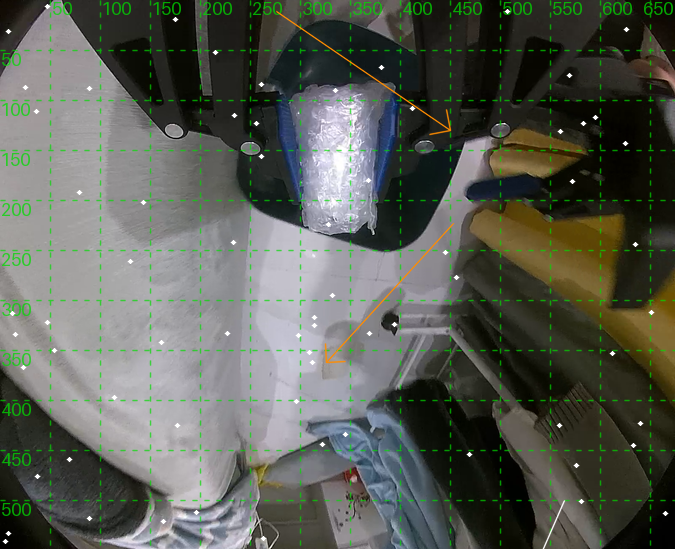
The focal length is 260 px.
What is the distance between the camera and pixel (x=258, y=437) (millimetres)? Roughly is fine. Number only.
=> 860
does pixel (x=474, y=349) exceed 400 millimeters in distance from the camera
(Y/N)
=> Y
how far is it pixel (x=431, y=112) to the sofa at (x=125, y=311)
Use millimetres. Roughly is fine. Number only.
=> 168
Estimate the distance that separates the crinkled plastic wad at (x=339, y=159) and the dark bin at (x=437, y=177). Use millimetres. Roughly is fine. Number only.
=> 234
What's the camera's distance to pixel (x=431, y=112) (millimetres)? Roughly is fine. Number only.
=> 62
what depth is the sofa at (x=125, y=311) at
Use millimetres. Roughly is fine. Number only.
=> 107
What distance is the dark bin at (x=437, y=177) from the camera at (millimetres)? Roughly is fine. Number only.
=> 284
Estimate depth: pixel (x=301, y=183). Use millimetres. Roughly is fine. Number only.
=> 107
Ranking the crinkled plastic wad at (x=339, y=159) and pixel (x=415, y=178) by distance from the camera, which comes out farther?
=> pixel (x=415, y=178)
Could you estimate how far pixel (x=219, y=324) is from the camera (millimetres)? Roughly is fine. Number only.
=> 222
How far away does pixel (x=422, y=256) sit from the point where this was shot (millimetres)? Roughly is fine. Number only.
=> 661
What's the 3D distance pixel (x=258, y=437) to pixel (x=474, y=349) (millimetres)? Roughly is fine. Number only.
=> 886
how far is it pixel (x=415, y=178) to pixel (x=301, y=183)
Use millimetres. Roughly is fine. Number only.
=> 259
